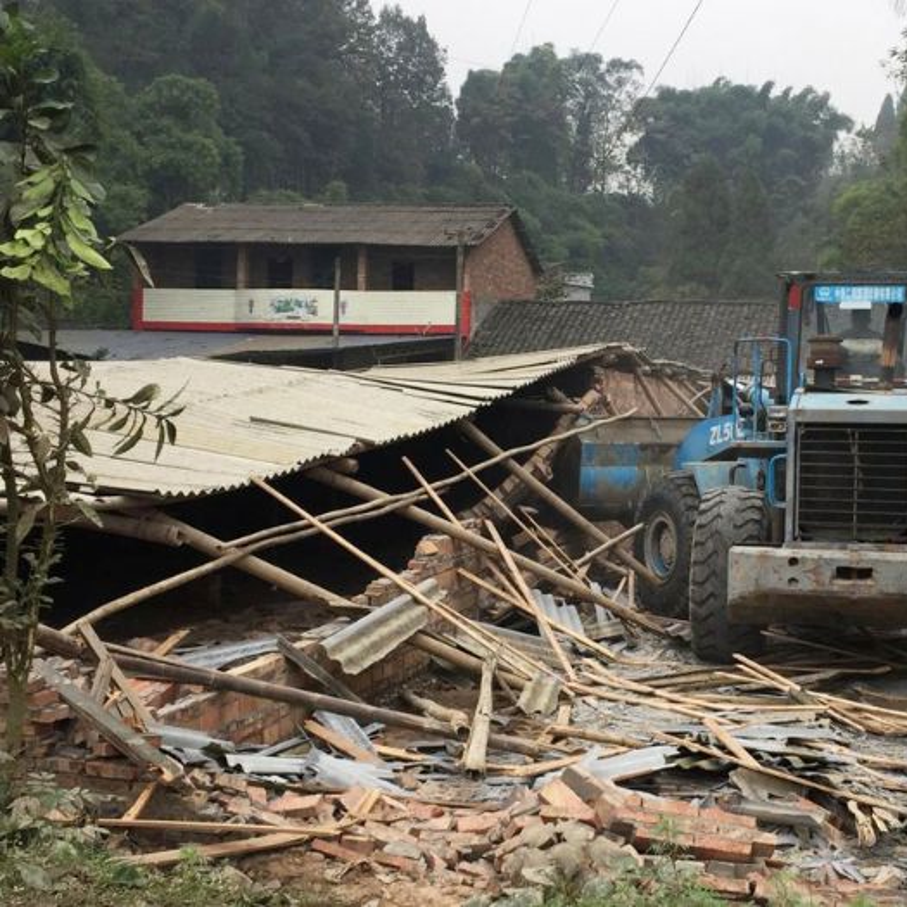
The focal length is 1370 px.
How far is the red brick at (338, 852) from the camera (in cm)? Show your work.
Edge pixels: (312, 841), (365, 860)
Actual size ≈ 24.7 cm
Size in pixels = √((365 − 312)² + (860 − 841)²) = 56 px
Distance = focal length × actual size ÷ size in pixels = 1370 × 24.7 ÷ 56 = 604.3 cm
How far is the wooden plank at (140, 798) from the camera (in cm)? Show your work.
Edge pixels: (158, 782), (127, 820)
Actual size ≈ 22.2 cm
Size in pixels = √((158 − 127)² + (820 − 782)²) = 49 px
Distance = focal length × actual size ÷ size in pixels = 1370 × 22.2 ÷ 49 = 620.7 cm
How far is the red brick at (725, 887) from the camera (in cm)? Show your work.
Edge pixels: (698, 883), (752, 891)
Actual size ≈ 21.9 cm
Size in pixels = √((752 − 698)² + (891 − 883)²) = 55 px
Distance = focal length × actual size ÷ size in pixels = 1370 × 21.9 ÷ 55 = 545.5 cm
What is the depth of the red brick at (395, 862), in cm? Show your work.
Edge pixels: (373, 853), (424, 872)
Actual size ≈ 23.8 cm
Size in pixels = √((424 − 373)² + (872 − 853)²) = 54 px
Distance = focal length × actual size ÷ size in pixels = 1370 × 23.8 ÷ 54 = 603.8 cm
